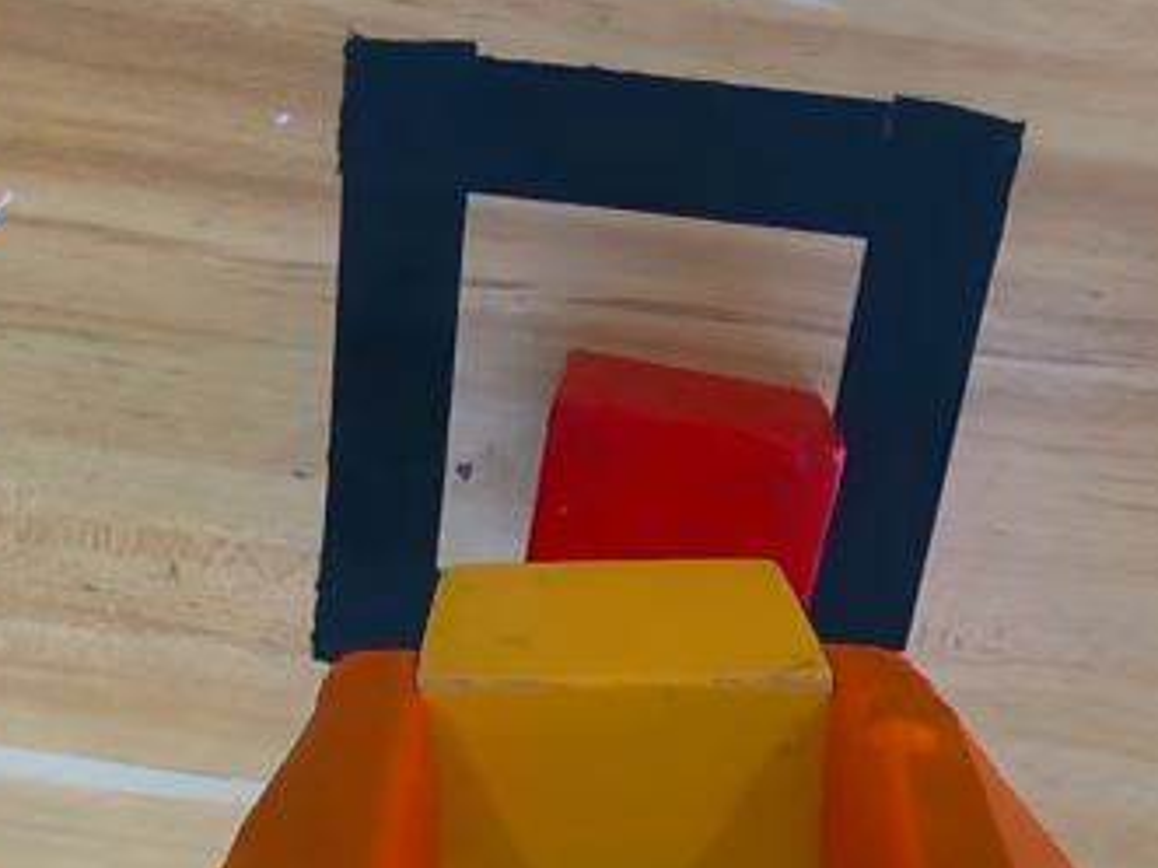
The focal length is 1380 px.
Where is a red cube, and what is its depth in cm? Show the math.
Pixel: (680, 463)
Edge pixels: (542, 452), (839, 501)
Size in pixels = sqrt((839 - 542)^2 + (501 - 452)^2) = 301 px
Physical size ≈ 4.1 cm
Depth = focal length * physical size / size in pixels = 1380 * 4.1 / 301 = 18.8 cm
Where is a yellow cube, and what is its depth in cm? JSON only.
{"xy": [617, 775], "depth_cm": 13.8}
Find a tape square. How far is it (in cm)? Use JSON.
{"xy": [386, 348], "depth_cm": 22.4}
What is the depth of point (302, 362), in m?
0.23
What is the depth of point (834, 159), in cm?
20.8
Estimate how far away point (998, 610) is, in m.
0.23
